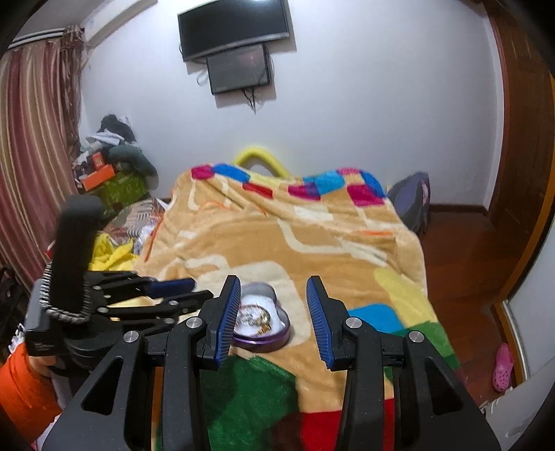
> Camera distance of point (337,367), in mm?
Roughly 66 millimetres.
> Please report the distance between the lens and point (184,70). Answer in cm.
Roughly 111.1 centimetres.
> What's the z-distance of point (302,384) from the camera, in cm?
I'd estimate 17.9 centimetres.
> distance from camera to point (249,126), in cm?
About 131.3 centimetres from the camera.
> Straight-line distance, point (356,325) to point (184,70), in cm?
I get 167.8 centimetres.
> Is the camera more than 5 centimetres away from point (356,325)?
Yes
